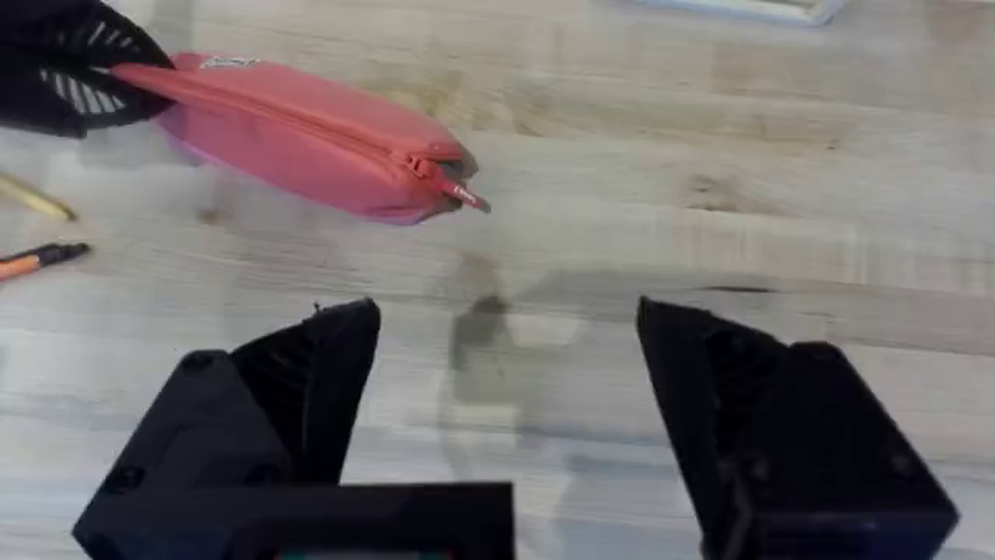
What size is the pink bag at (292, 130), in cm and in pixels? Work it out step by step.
Physical size ≈ 22.4 cm
Edges: (112, 70), (466, 188)
Apparent size = √((466 - 112)² + (188 - 70)²) = 373 px
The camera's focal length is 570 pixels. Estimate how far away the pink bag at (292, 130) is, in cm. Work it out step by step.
Distance from the camera = focal length · physical size / apparent size = 570 · 22.4 / 373 = 34.2 cm
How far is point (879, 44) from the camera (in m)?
0.44
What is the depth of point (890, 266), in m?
0.43
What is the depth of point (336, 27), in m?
0.44
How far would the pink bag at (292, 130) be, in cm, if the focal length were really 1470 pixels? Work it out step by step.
Distance from the camera = focal length · physical size / apparent size = 1470 · 22.4 / 373 = 88.3 cm
